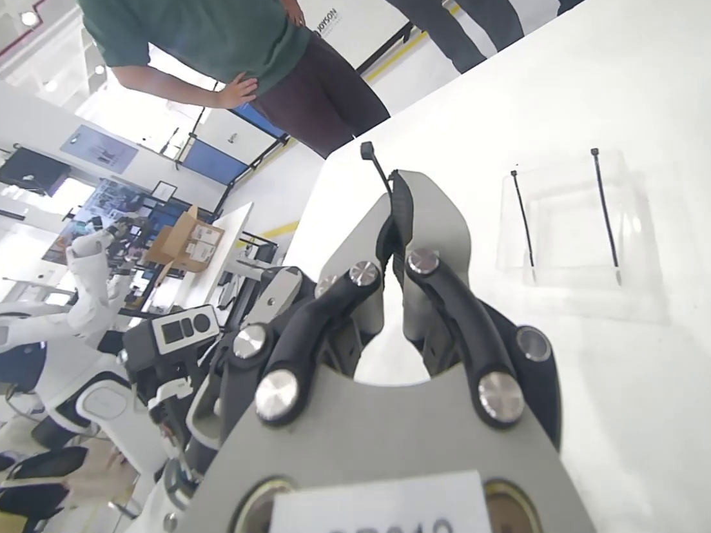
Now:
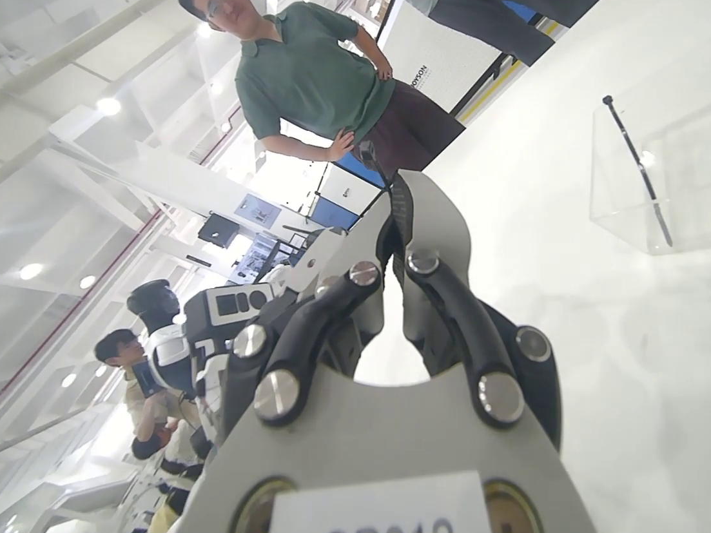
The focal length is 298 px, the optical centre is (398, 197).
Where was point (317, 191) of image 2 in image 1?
[192, 132]
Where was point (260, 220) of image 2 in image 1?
[106, 161]
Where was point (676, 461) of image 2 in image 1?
hidden
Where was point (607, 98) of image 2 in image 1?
[514, 172]
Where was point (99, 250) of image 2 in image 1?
out of view
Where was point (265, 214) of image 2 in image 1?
[114, 154]
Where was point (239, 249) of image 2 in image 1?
[72, 197]
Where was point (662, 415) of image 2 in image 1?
hidden
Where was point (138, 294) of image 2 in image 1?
out of view
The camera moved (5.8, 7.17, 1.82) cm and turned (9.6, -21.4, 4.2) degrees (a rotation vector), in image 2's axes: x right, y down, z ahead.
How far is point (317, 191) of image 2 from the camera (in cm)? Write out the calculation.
Same point in image 1: (192, 132)
Lens distortion: too large to triangulate
Depth ≈ 434.2 cm
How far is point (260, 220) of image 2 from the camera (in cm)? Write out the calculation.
Same point in image 1: (106, 161)
Lens distortion: too large to triangulate
Depth ≈ 348.7 cm
